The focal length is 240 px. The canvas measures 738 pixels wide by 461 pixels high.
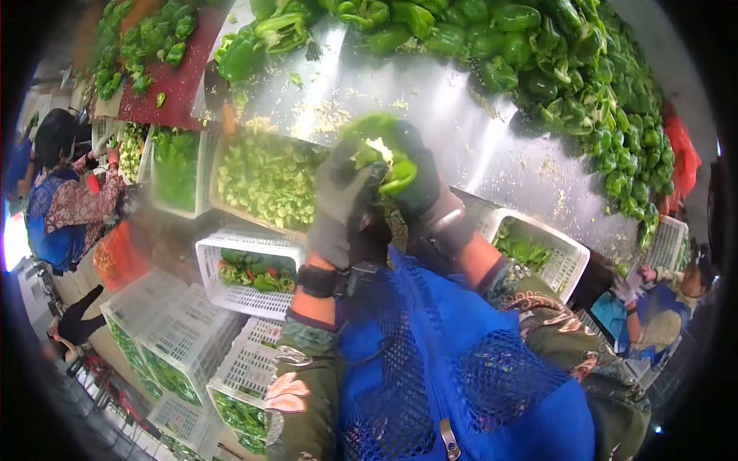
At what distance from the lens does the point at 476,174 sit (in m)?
0.539

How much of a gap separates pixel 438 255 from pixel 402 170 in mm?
132

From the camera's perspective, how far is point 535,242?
727mm

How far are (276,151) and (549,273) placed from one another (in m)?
1.170

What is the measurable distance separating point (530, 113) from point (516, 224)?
1.316ft

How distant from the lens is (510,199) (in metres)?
0.557

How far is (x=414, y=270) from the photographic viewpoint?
0.288 metres

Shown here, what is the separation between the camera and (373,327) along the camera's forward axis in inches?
12.14

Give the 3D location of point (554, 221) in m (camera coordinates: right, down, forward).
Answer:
(0.580, 0.017, 0.562)

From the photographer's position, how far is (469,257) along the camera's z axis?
281 millimetres

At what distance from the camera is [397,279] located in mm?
308

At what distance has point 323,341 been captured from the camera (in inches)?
10.59

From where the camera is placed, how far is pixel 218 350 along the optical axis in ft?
2.848

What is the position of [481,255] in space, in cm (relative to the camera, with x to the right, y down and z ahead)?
(14.4, 4.9, 27.1)

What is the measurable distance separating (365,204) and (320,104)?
1.174 feet

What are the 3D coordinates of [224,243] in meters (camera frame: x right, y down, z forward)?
(-0.622, 0.118, 0.892)
